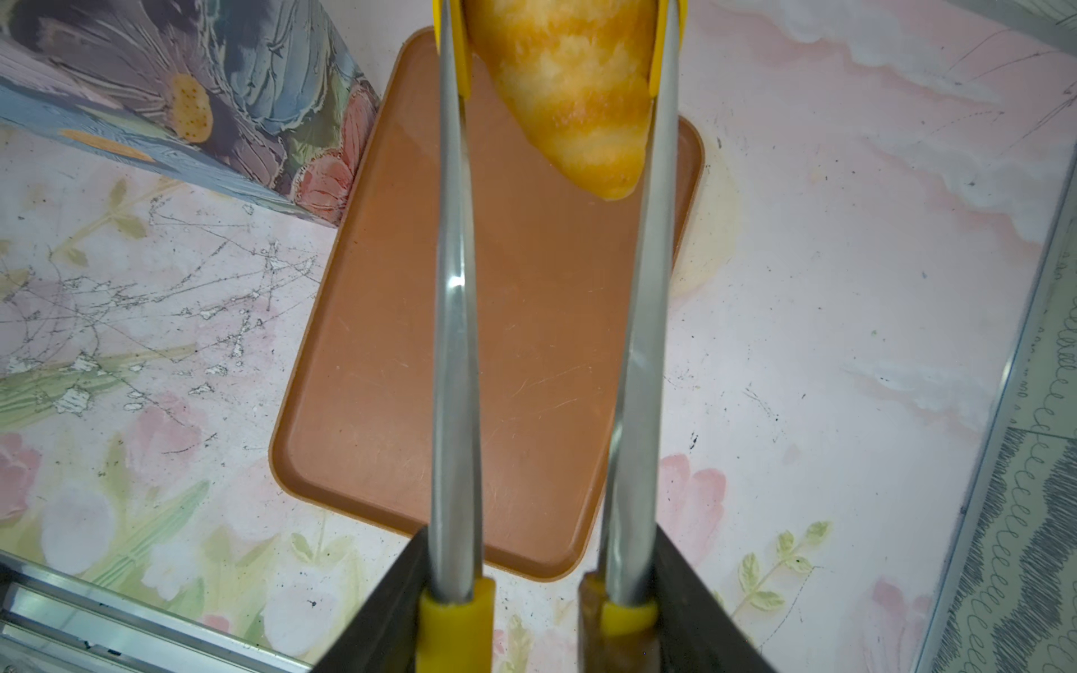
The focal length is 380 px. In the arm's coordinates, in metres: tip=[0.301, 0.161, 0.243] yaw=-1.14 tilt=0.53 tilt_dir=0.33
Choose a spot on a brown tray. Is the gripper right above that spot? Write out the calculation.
Brown tray: pixel (525, 379)
Going straight down, the gripper lands at: (519, 412)
Gap right in the image: about 0.005 m
Gap up in the image: about 0.025 m
Image right, in the arm's axes = (cos(yaw), sin(yaw)) = (cos(-1.14), sin(-1.14)) = (0.418, -0.909)
Image up, in the arm's axes = (-sin(yaw), cos(yaw)) = (0.909, 0.418)
Move = gap right * image right + gap up * image up = 0.005 * (0.418, -0.909) + 0.025 * (0.909, 0.418) = (0.025, 0.006) m
Target = tip + move = (0.301, 0.161) + (0.025, 0.006) = (0.326, 0.167) m
Length of the move = sqrt(0.025^2 + 0.006^2) = 0.026 m
Lined up (within 0.02 m)? 0.026 >= 0.02, so no
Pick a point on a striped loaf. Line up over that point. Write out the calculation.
Striped loaf: pixel (575, 87)
Going straight down, the gripper lands at: (519, 412)
Gap right in the image: about 0.010 m
Gap up in the image: about 0.110 m
Image right, in the arm's axes = (cos(yaw), sin(yaw)) = (cos(-1.14), sin(-1.14)) = (0.418, -0.909)
Image up, in the arm's axes = (-sin(yaw), cos(yaw)) = (0.909, 0.418)
Move = gap right * image right + gap up * image up = 0.010 * (0.418, -0.909) + 0.110 * (0.909, 0.418) = (0.104, 0.037) m
Target = tip + move = (0.301, 0.161) + (0.104, 0.037) = (0.405, 0.198) m
Length of the move = sqrt(0.104^2 + 0.037^2) = 0.110 m
Already lined up (within 0.02 m)? 0.110 >= 0.02, so no
